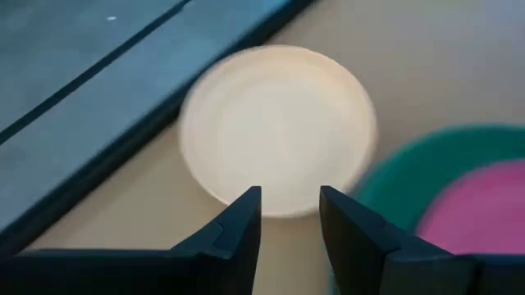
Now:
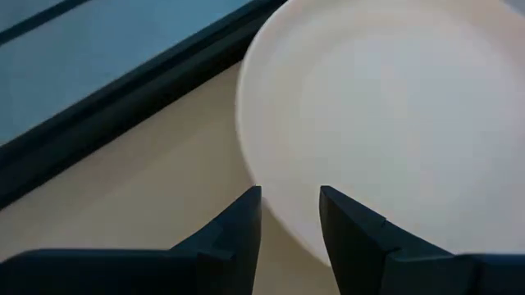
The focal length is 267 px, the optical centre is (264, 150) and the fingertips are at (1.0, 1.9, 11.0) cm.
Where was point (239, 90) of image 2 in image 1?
[183, 132]
